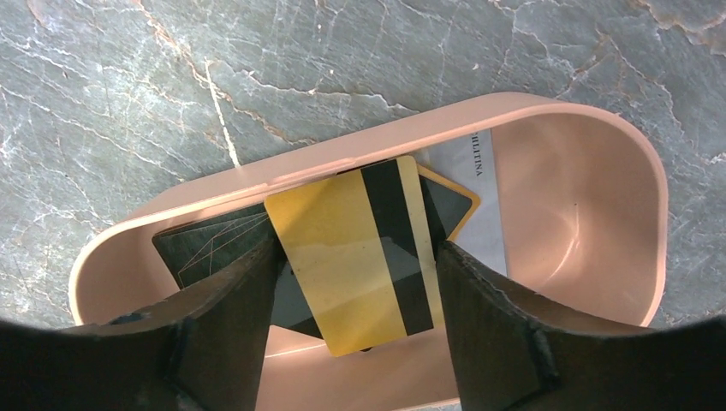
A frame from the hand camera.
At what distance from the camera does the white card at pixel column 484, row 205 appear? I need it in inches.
6.0 in
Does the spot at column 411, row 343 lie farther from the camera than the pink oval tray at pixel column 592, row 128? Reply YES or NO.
YES
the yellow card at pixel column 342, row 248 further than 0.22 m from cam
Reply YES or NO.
NO
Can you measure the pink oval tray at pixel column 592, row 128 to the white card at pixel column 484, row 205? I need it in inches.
1.9 in
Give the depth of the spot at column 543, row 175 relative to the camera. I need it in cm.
14.6 cm
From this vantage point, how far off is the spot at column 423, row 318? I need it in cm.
15.6 cm
